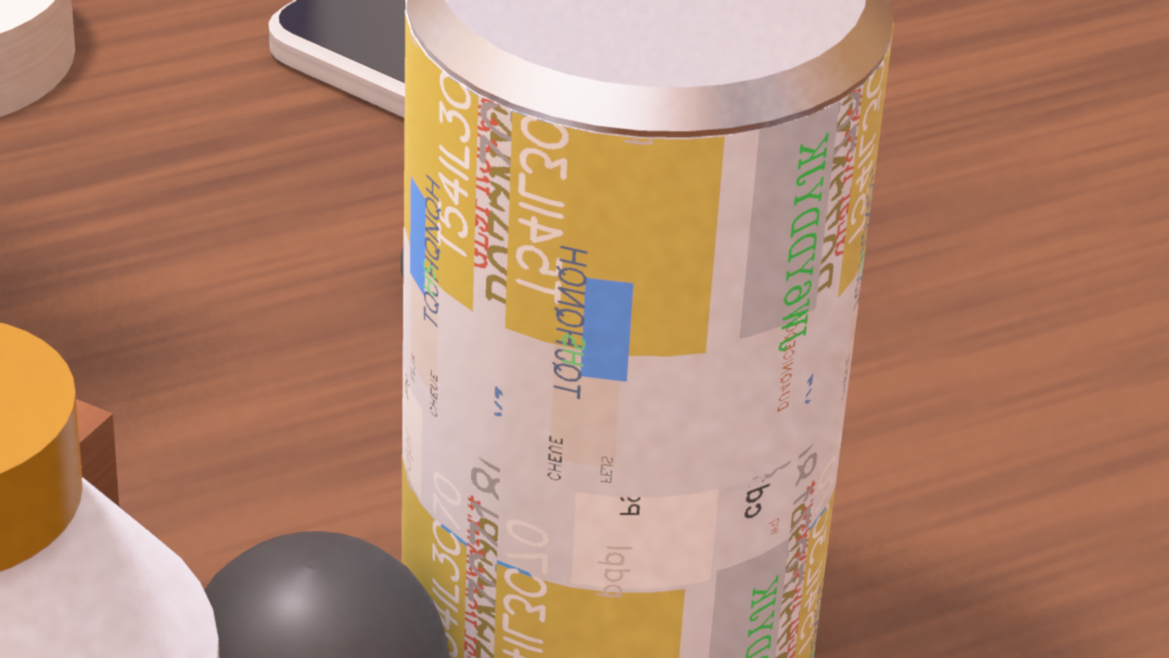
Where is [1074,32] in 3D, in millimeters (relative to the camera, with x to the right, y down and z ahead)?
(107, -65, 613)

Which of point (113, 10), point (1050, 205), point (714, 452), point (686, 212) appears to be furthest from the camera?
point (113, 10)

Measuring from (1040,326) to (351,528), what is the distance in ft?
0.460

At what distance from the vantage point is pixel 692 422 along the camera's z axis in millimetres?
381

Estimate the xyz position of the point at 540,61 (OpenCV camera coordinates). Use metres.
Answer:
(-0.006, -0.034, 0.356)

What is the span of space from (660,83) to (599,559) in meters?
0.076

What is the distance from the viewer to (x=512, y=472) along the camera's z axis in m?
0.390

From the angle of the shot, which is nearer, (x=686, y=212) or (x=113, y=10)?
(x=686, y=212)

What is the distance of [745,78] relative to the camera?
0.355 m

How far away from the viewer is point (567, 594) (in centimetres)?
39.9

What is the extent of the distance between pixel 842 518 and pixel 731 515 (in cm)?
8.6

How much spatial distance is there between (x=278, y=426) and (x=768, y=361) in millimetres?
135

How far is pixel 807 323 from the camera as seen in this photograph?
1.251ft

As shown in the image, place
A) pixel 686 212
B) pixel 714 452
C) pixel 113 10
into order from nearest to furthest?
pixel 686 212, pixel 714 452, pixel 113 10

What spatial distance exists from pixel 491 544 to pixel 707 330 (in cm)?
5.1

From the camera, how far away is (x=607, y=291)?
0.367m

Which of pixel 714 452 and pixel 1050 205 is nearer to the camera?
pixel 714 452

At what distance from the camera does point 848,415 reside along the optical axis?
1.637ft

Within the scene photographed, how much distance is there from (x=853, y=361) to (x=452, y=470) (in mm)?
133

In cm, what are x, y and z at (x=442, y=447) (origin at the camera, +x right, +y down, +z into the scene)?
(-2.0, 1.7, 39.9)

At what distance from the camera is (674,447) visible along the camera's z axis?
1.255 feet

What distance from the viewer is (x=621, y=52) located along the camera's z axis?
0.359m
